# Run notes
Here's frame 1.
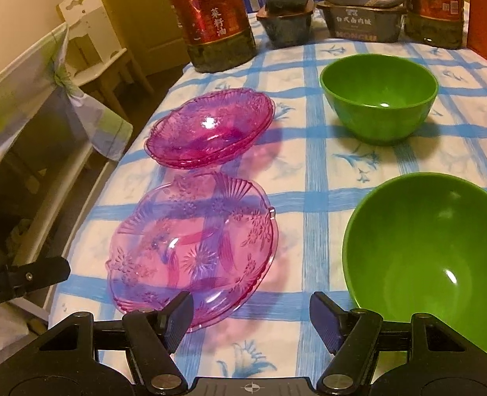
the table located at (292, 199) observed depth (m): 0.320
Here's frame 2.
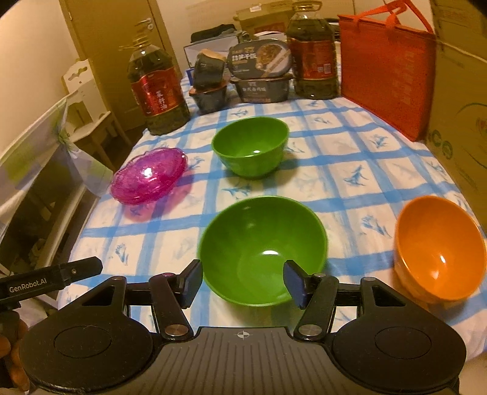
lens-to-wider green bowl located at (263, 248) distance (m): 0.317
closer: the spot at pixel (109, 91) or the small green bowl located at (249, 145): small green bowl located at (249, 145)
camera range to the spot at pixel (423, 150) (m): 0.403
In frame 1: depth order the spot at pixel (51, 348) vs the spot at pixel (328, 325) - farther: spot at pixel (328, 325)
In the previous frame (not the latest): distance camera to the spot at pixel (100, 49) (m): 1.338
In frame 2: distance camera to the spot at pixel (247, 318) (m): 0.271
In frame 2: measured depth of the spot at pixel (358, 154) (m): 0.429
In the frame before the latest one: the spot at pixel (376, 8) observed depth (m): 0.480
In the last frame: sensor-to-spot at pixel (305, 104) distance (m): 0.629
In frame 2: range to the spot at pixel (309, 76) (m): 0.601
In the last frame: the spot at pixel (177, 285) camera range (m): 0.093
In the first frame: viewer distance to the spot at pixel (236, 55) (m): 0.596
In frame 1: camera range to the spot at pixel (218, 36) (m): 0.557
